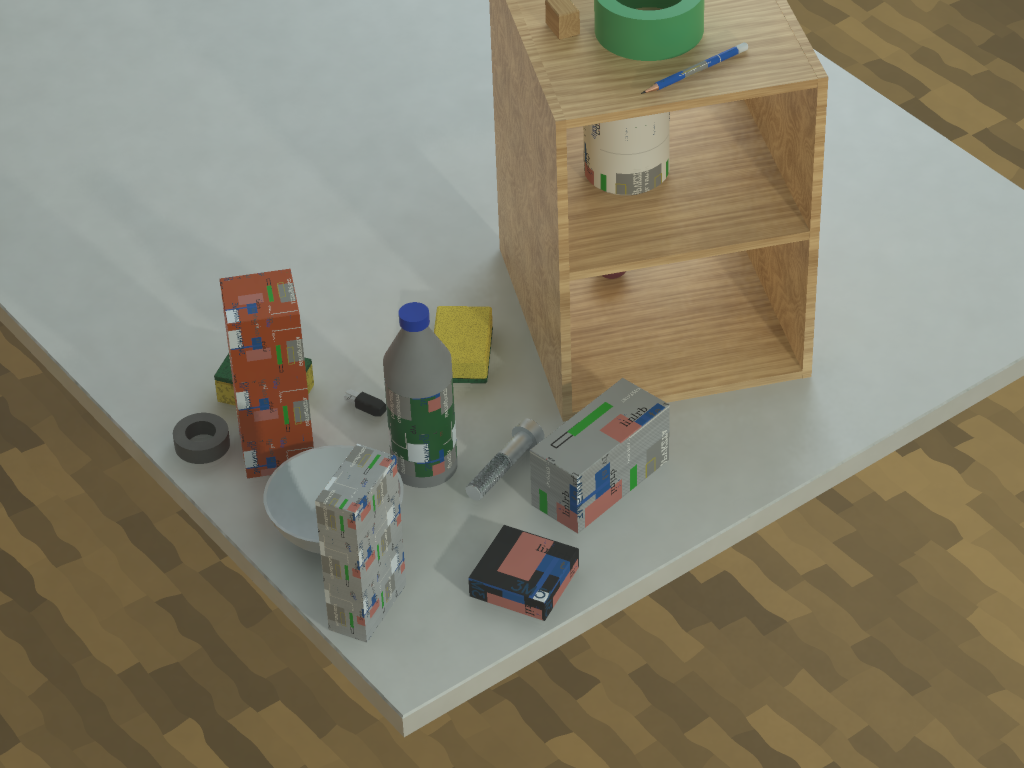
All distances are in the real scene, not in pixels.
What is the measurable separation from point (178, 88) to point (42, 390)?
93.6cm

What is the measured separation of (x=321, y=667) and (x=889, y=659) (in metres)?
0.758

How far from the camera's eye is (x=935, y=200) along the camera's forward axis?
3152 mm

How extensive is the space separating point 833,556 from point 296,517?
1.260 m

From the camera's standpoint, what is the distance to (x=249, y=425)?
279.9cm

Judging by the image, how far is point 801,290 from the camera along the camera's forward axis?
2.876 meters

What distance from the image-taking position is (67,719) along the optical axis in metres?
3.678

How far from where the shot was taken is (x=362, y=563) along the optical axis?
8.553ft

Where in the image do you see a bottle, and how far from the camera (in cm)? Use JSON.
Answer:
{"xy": [420, 401], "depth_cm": 275.0}

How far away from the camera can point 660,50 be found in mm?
2700

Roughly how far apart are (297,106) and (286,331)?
0.657 metres

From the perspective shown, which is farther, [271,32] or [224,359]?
[271,32]

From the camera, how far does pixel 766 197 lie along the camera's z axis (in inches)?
112.05

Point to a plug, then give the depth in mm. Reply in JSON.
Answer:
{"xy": [366, 402], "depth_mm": 2906}

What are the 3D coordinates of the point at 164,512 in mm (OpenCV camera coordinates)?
(-494, 183, 3963)

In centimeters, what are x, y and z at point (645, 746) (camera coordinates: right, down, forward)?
(17.3, 47.0, 361.4)

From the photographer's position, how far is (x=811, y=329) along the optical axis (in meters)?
2.892

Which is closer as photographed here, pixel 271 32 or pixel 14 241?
pixel 14 241

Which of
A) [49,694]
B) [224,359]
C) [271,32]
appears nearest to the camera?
[224,359]
